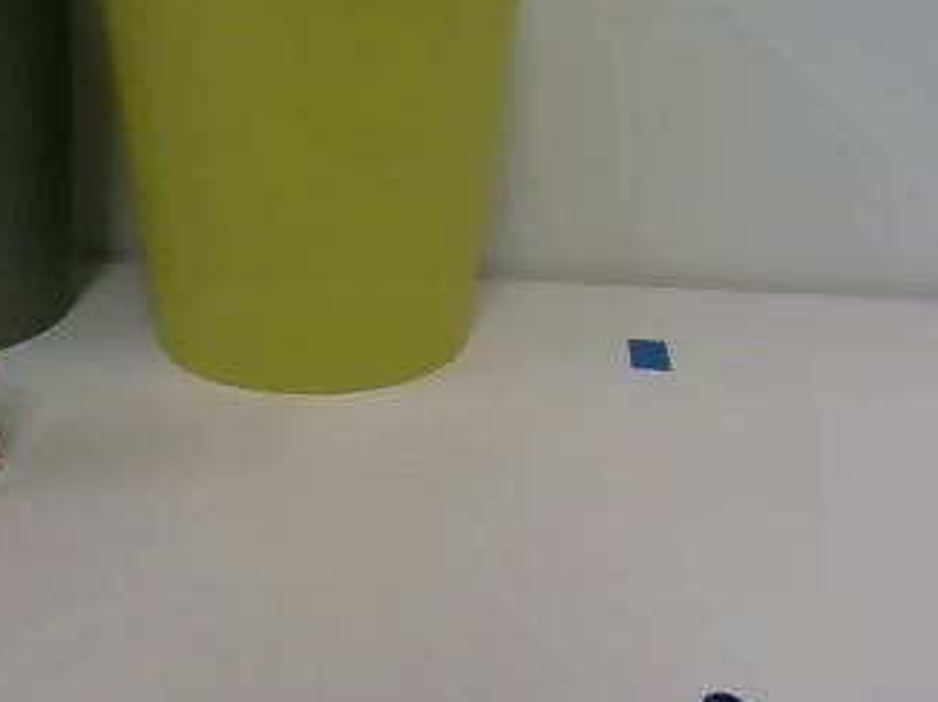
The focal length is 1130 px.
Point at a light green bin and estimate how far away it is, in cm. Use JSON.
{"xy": [309, 84], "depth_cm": 44.5}
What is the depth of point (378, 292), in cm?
49.8
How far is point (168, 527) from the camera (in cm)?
41.1
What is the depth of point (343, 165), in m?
0.47
